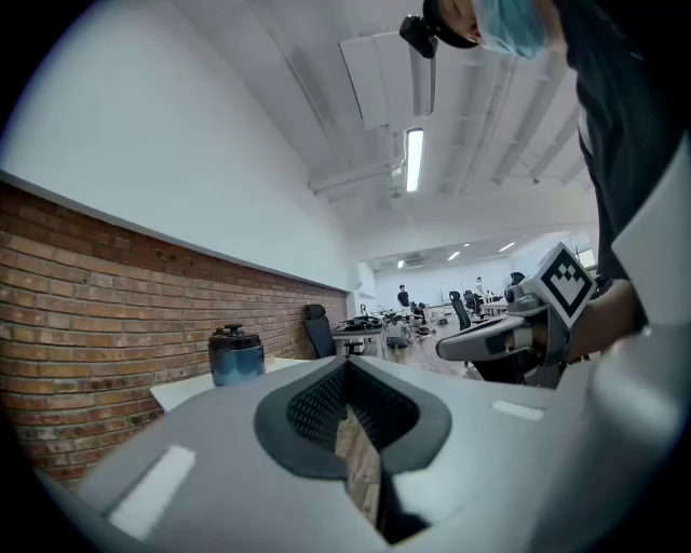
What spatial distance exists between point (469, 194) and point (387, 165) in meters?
2.906

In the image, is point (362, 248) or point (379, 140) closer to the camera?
point (379, 140)

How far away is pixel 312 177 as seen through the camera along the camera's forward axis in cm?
226.4

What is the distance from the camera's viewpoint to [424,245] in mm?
3286

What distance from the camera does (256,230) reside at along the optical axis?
1.087 metres

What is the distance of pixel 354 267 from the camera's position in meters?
3.587

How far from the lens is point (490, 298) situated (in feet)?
10.814

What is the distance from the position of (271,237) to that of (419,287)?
536.3cm

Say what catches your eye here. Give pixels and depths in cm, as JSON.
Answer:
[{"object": "rice cooker", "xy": [234, 354], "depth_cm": 55.9}]

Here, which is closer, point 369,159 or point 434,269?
point 369,159

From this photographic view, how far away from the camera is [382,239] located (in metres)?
3.535

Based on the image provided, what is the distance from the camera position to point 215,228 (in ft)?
2.488

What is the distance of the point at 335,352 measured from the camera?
183.6 cm

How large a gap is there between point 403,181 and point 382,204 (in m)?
0.865

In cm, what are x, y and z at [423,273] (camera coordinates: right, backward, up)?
(286.2, -547.9, 8.7)

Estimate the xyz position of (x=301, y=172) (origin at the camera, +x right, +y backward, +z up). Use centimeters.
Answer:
(-56.8, -194.3, 140.7)

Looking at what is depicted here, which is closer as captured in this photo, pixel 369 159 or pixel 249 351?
pixel 249 351

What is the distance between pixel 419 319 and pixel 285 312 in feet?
15.285
